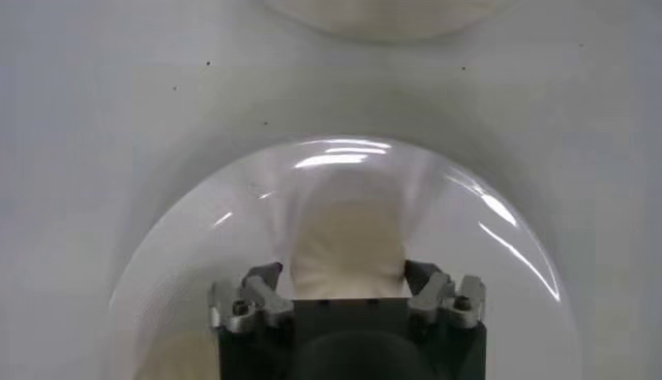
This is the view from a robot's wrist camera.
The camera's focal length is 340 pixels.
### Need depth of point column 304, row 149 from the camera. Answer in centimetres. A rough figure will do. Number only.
23

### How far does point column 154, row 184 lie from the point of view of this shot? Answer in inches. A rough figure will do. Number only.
10

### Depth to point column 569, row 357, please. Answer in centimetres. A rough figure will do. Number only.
24

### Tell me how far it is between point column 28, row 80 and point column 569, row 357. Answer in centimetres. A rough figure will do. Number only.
43

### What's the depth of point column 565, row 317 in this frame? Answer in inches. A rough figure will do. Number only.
9

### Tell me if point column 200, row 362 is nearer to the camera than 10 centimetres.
no

